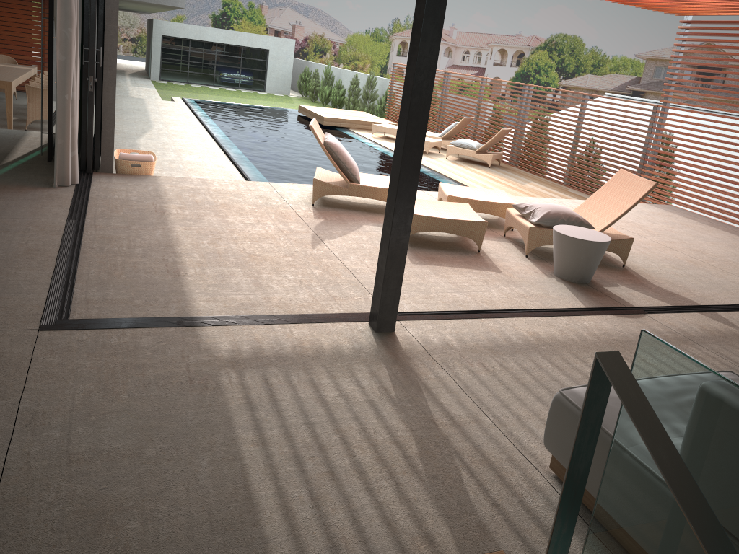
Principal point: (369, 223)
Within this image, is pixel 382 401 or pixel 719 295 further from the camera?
pixel 719 295

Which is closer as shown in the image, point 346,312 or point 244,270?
point 346,312

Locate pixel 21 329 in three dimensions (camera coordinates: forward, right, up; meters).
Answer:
(3.21, -1.75, -0.53)

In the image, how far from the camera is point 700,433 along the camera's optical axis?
4.84 ft

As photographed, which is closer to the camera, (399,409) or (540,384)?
(399,409)

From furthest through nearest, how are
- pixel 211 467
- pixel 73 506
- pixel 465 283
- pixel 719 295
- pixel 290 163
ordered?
pixel 290 163
pixel 719 295
pixel 465 283
pixel 211 467
pixel 73 506

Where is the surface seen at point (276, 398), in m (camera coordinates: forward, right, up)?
(2.92, -0.42, -0.80)

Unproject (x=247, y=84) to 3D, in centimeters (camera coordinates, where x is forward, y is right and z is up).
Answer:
(3205, -615, 701)

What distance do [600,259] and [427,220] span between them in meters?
1.47

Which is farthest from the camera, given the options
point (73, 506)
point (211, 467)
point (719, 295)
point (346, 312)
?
point (719, 295)

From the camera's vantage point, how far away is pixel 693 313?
16.0 feet

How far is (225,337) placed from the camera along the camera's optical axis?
11.2 ft

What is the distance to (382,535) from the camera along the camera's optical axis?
2173 mm

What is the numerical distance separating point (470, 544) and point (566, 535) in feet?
2.20

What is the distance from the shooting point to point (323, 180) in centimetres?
662

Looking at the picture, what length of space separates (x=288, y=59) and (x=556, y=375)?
3061 cm

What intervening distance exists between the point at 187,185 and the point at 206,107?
34.4 feet

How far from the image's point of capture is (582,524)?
2.37 m

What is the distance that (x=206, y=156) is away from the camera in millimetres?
9984

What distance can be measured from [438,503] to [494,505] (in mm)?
220

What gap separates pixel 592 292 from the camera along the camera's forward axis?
201 inches

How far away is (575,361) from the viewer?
374 cm

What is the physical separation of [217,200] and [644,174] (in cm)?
719
